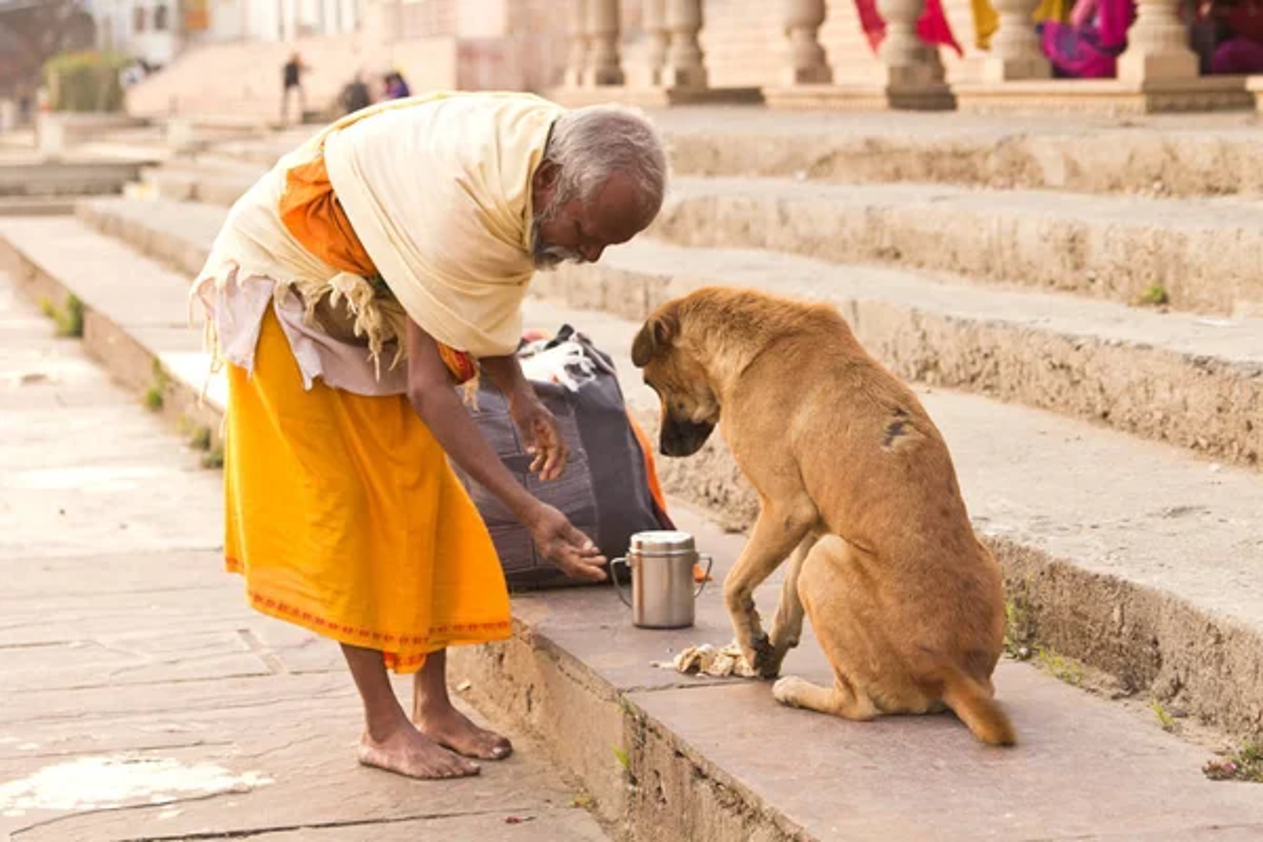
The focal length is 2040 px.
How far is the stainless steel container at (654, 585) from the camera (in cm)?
453.9
